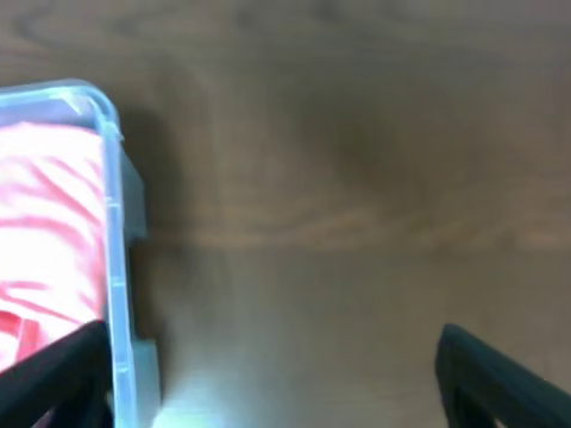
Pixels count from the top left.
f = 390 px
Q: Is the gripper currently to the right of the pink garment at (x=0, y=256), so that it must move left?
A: Yes
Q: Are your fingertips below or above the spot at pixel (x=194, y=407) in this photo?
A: Above
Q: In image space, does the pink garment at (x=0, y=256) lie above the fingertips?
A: Yes
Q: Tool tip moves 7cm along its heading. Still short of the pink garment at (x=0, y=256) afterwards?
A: Yes
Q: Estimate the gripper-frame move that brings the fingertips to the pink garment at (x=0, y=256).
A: Left by 17.2cm, down by 5.3cm, forward by 13.4cm
